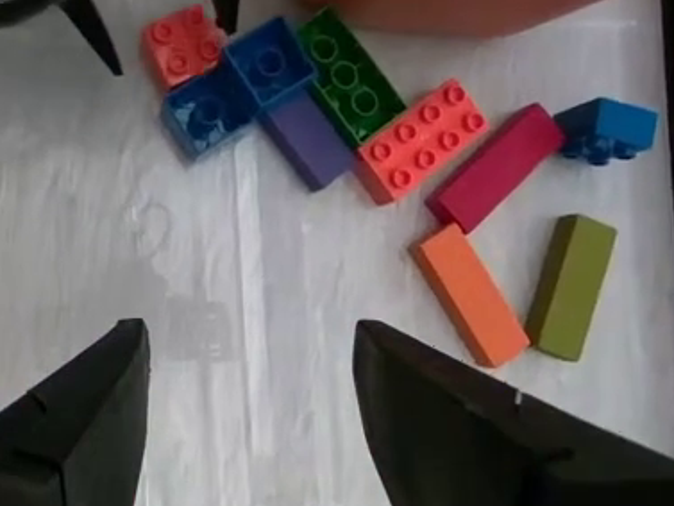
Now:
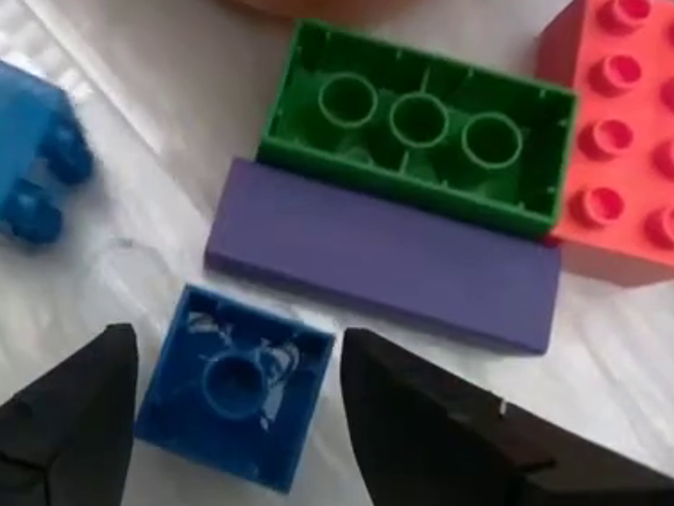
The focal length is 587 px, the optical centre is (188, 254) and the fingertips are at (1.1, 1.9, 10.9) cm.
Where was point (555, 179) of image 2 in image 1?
[373, 131]
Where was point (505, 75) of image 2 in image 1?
[391, 84]
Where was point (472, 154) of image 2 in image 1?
[354, 102]
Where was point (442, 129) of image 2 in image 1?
[350, 84]
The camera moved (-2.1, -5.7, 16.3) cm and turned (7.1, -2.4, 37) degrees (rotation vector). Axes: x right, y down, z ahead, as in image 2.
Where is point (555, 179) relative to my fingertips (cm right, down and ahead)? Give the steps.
Same point in image 1: (373, 131)
Lens distortion: small
Corrected for the turn = (373, 131) rotated by (-7.1, 2.4, -37) degrees = (305, 108)
Disparity in x = 305 − 555 = -250 px
Pixels from centre = 305 − 188 = 117 px
Depth = (focal length × move right − pixels from centre × move ahead) ÷ disparity = (587 × (-2.1) − 117 × 16.3) ÷ (-250) = (-1232.7 − 1907.1) ÷ (-250) = -3139.8 ÷ (-250) = 12.6 cm
Right of the camera = (x − centre x) × depth ÷ focal length = (555 − 188) × 12.6 ÷ 587 = 7.9 cm
Down from the camera = (y − centre y) × depth ÷ focal length = (179 − 254) × 12.6 ÷ 587 = -1.6 cm
Offset = (right, down, depth) − fingertips = (7.9, -1.6, 12.6) − (1.1, 1.9, 10.9) = (6.8, -3.5, 1.7) cm
If I closed now, would that point be between the fingertips? no
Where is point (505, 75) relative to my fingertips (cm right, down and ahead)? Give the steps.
Same point in image 1: (391, 84)
Lens distortion: small
Corrected for the turn = (391, 84) rotated by (-7.1, 2.4, -37) degrees = (291, 63)
Disparity in x = 291 − 505 = -214 px
Pixels from centre = 291 − 188 = 103 px
Depth = (focal length × move right − pixels from centre × move ahead) ÷ disparity = (587 × (-2.1) − 103 × 16.3) ÷ (-214) = (-1232.7 − 1678.9) ÷ (-214) = -2911.6 ÷ (-214) = 13.6 cm
Right of the camera = (x − centre x) × depth ÷ focal length = (505 − 188) × 13.6 ÷ 587 = 7.3 cm
Down from the camera = (y − centre y) × depth ÷ focal length = (75 − 254) × 13.6 ÷ 587 = -4.1 cm
Offset = (right, down, depth) − fingertips = (7.3, -4.1, 13.6) − (1.1, 1.9, 10.9) = (6.2, -6.0, 2.7) cm
If I closed now, would that point be between the fingertips? no
